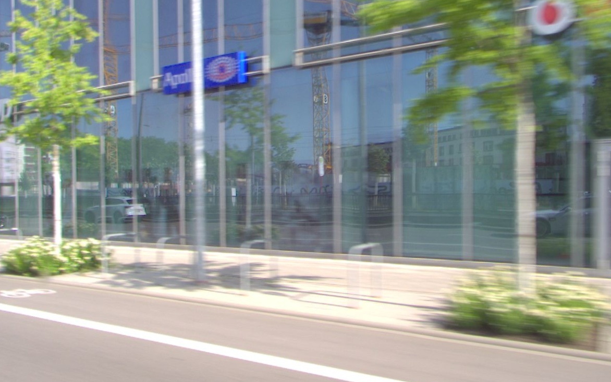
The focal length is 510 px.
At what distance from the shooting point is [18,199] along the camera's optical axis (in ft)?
62.6

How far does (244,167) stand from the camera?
17.9 metres

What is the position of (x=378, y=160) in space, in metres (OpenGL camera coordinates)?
(7.05, 2.80, -49.76)

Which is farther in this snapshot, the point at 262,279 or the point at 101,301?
the point at 262,279

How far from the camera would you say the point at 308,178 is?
3076 inches

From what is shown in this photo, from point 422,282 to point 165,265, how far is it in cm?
601

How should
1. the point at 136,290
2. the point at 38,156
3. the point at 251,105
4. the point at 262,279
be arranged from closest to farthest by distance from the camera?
the point at 136,290 → the point at 262,279 → the point at 251,105 → the point at 38,156

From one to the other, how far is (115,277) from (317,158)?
1101 inches

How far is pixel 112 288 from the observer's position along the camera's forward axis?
30.1 ft

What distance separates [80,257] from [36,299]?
362cm

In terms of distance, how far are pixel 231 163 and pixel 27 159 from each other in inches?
366

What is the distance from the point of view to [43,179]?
18.5 m

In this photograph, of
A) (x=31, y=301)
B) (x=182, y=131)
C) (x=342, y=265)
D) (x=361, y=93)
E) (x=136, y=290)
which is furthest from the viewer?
(x=361, y=93)

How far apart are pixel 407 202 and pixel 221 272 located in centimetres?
2319

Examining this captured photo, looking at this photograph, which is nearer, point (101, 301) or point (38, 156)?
point (101, 301)

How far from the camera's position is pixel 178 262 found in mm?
12144

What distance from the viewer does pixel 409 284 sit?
912cm

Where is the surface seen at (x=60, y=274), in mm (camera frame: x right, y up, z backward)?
(-5236, -1713, -10854)

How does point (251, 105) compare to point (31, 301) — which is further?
point (251, 105)

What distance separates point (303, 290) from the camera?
28.9 ft

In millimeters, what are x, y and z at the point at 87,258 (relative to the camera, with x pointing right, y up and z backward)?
(-4895, -1463, -11399)

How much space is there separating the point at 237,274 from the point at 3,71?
6.10m

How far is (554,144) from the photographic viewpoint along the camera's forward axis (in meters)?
11.9
